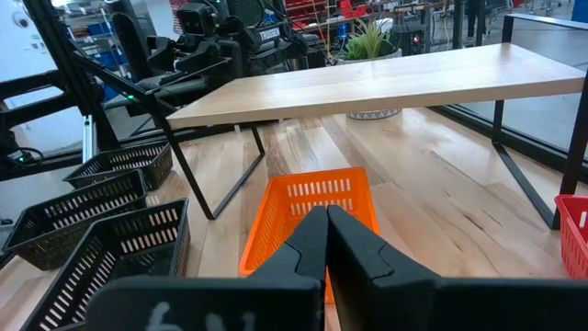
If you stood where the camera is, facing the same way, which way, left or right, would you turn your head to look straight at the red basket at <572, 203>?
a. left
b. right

b

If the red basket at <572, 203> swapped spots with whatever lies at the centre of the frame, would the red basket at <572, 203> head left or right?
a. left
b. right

a

